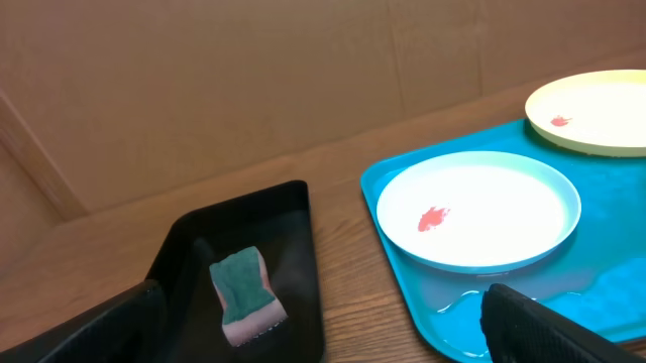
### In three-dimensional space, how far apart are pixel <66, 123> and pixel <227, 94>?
288 millimeters

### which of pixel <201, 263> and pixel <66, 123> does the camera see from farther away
pixel <66, 123>

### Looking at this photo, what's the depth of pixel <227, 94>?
565 millimeters

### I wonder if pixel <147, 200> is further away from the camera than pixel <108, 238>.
yes

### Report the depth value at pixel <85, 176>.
615 millimeters

